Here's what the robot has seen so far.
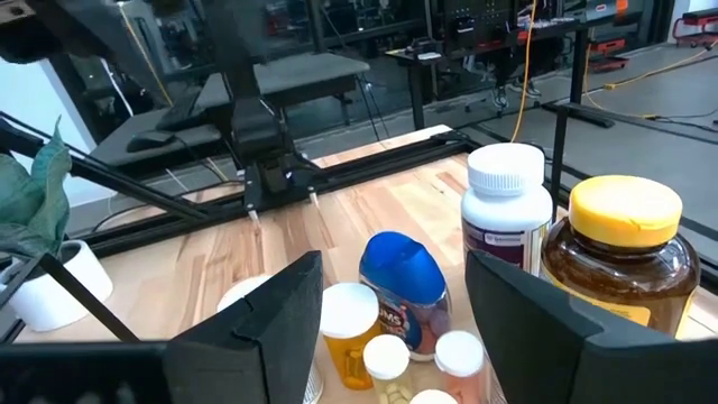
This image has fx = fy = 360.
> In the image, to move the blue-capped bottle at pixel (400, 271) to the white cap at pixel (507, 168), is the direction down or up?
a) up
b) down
a)
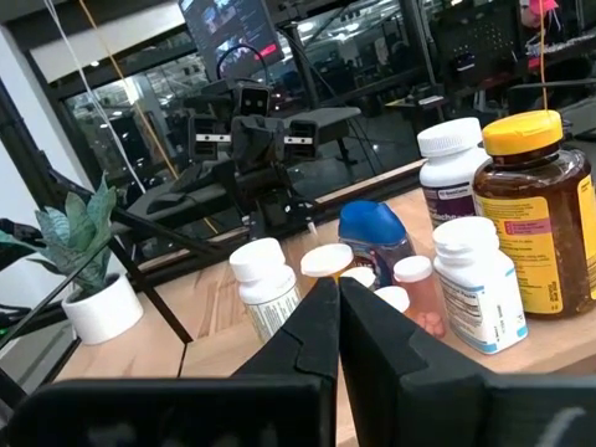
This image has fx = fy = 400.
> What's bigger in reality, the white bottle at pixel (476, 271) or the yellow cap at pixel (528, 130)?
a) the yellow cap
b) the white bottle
b)
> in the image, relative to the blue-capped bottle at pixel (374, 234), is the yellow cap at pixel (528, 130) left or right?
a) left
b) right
b)
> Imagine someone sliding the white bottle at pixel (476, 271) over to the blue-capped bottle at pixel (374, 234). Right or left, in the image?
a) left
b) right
a)
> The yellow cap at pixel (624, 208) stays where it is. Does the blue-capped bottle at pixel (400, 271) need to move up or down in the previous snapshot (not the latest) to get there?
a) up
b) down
a)
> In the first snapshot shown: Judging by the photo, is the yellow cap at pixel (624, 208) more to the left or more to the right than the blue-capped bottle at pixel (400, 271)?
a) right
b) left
a)
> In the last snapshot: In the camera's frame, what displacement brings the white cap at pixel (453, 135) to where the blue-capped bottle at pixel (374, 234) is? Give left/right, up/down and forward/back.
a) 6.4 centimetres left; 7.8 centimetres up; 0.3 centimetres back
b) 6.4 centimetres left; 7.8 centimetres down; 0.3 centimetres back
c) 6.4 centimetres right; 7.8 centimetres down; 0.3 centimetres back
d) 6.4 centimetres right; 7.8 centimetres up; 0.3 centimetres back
b)
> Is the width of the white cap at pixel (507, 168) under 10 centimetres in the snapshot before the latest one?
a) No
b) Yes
b)
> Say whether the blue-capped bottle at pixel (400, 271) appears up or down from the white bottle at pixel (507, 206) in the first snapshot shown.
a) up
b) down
b)
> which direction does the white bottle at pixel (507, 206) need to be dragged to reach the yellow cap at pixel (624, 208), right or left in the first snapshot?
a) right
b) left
a)
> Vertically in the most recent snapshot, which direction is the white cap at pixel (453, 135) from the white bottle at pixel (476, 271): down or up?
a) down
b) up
b)
